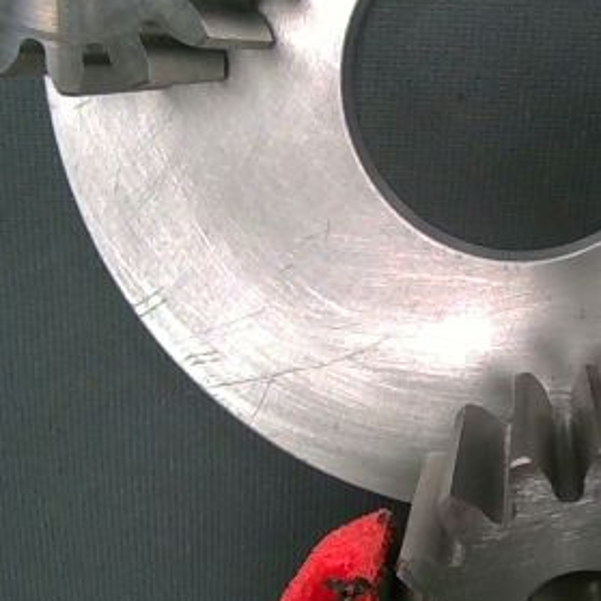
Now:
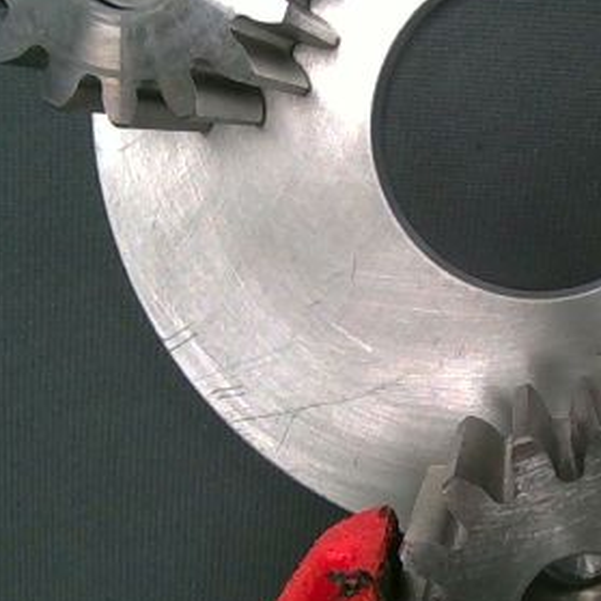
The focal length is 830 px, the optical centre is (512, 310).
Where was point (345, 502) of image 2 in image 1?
[327, 467]
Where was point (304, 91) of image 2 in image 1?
[269, 45]
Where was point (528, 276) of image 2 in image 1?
[512, 234]
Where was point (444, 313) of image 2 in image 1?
[426, 275]
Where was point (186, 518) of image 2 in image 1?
[173, 481]
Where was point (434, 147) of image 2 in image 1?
[410, 101]
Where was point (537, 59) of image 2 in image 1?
[517, 4]
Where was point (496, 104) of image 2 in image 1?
[474, 54]
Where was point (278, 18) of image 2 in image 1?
out of view
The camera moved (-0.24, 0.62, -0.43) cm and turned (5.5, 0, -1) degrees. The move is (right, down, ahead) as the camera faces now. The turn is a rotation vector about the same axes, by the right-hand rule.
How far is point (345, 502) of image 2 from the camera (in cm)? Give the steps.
Match in image 1: (327, 467)
Lens distortion: small
With the camera's turn undone = (327, 467) rotated by (-5.5, 0, 1) degrees = (319, 548)
Parallax in y = 548 - 502 = 46 px
Pixels from centre = 548 - 310 = 238 px
Depth = (focal length * move down - pixels from centre * move ahead) / parallax = (830 * 0.62 - 238 * (-0.43)) / 46 = (514.6 - (-102.34)) / 46 = 616.94 / 46 = 13.4 cm
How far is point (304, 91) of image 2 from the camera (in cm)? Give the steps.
Match in image 1: (269, 45)
Lens distortion: small
With the camera's turn undone = (269, 45) rotated by (-5.5, 0, 1) degrees = (279, 126)
Parallax in y = 126 - 91 = 35 px
Pixels from centre = 126 - 310 = -184 px
Depth = (focal length * move down - pixels from centre * move ahead) / parallax = (830 * 0.62 - (-184) * (-0.43)) / 35 = (514.6 - 79.12) / 35 = 435.48 / 35 = 12.4 cm
